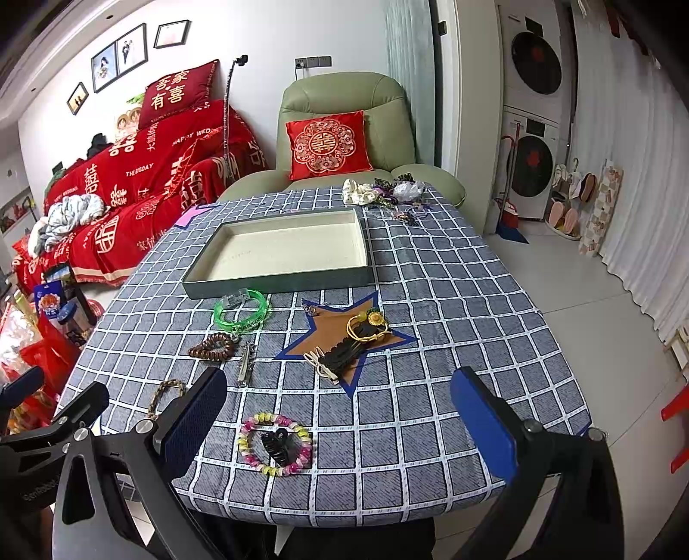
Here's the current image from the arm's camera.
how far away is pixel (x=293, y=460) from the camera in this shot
20.5 centimeters
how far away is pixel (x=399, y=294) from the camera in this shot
36.3 centimeters
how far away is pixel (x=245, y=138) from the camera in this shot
150.2 centimeters
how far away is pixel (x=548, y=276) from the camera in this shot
124.6 centimeters
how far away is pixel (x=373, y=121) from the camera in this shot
119.8 centimeters
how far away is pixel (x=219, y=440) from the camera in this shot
21.9 centimeters
